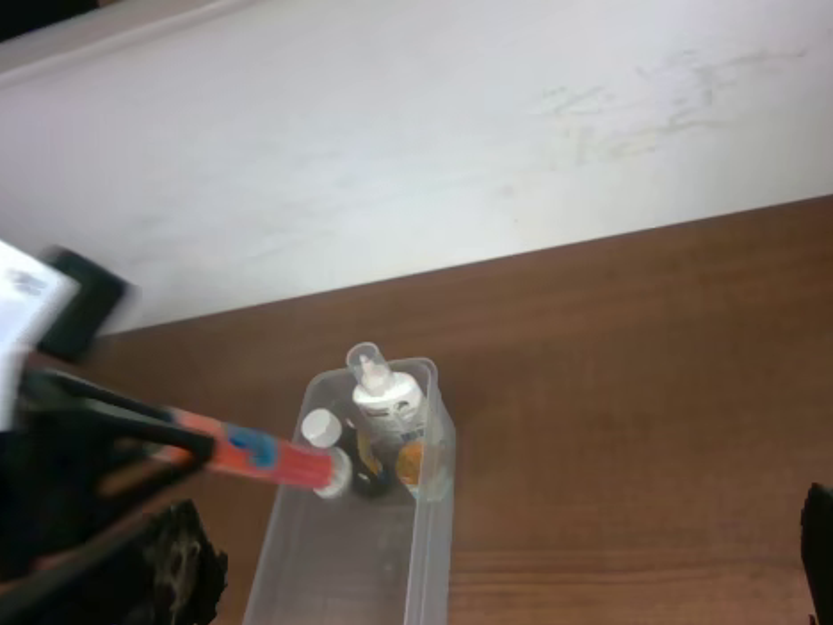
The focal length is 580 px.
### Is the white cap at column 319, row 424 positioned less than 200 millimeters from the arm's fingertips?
No

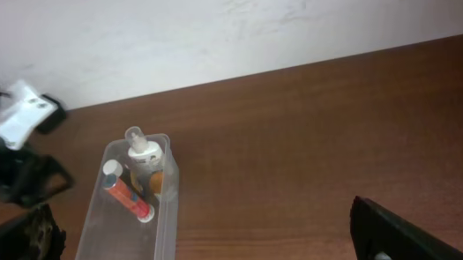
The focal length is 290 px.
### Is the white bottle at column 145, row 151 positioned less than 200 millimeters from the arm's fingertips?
No

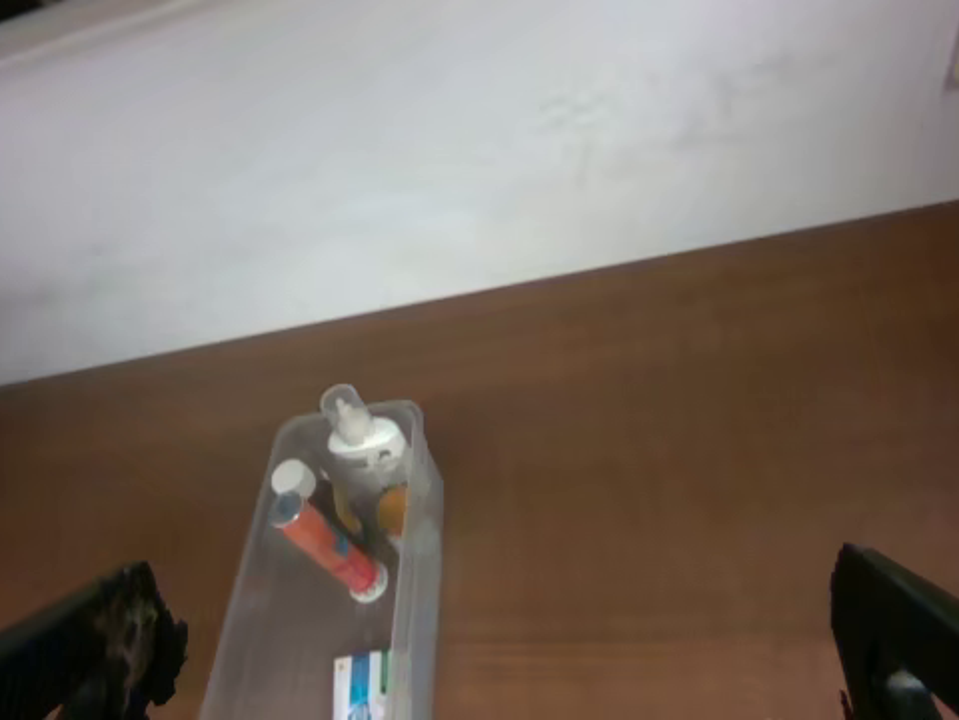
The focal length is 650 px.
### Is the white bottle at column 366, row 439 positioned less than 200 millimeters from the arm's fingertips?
No

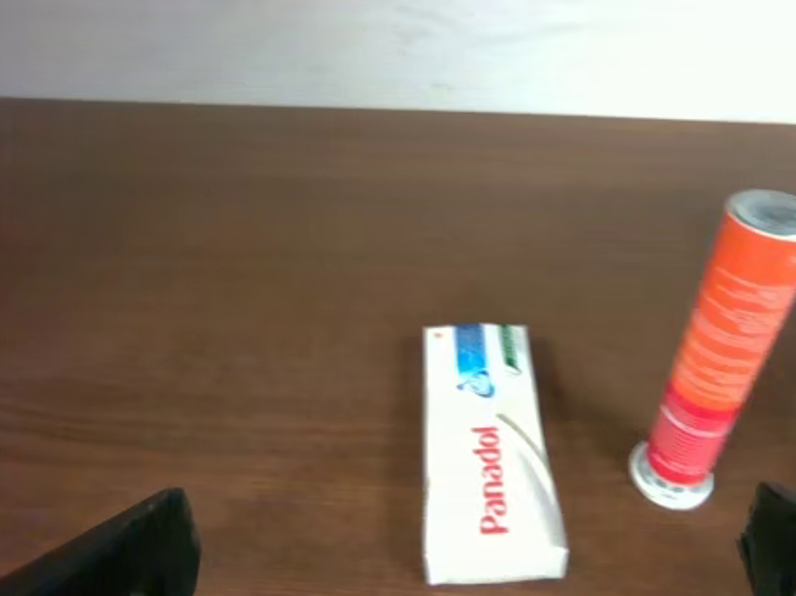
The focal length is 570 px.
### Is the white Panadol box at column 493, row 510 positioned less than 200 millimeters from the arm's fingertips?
Yes

